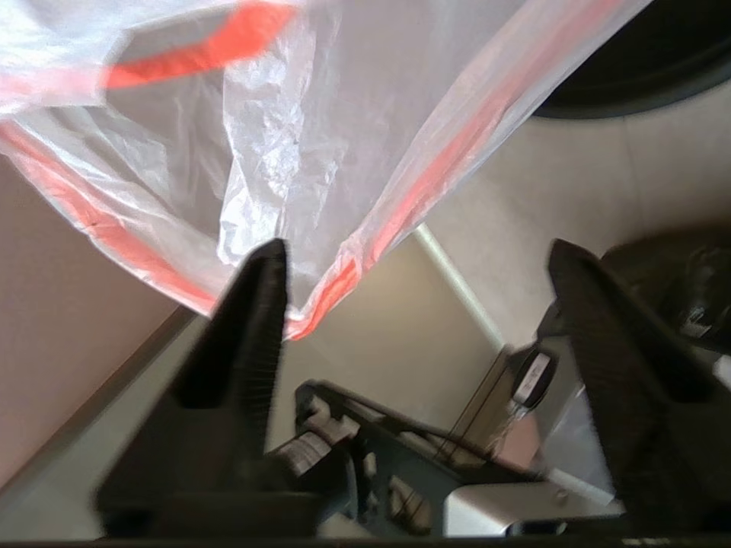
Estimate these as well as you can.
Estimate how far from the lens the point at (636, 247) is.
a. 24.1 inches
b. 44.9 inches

a. 24.1 inches

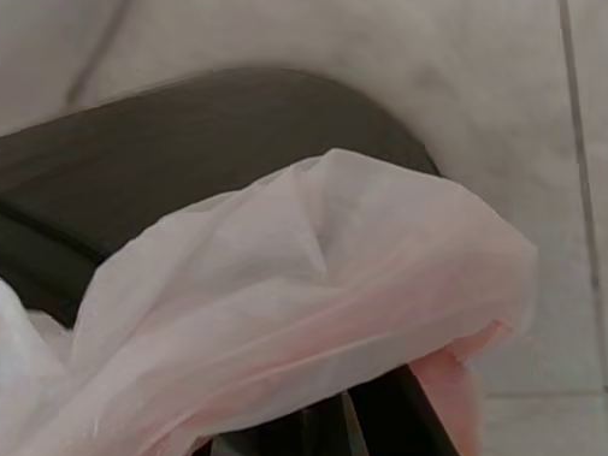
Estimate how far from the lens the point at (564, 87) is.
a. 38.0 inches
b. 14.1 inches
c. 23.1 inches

b. 14.1 inches

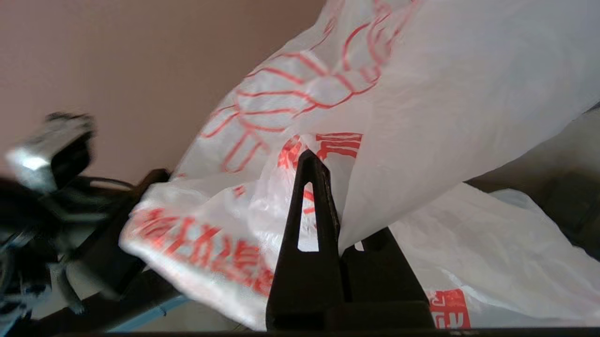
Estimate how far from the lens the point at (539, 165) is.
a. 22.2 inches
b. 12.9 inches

a. 22.2 inches

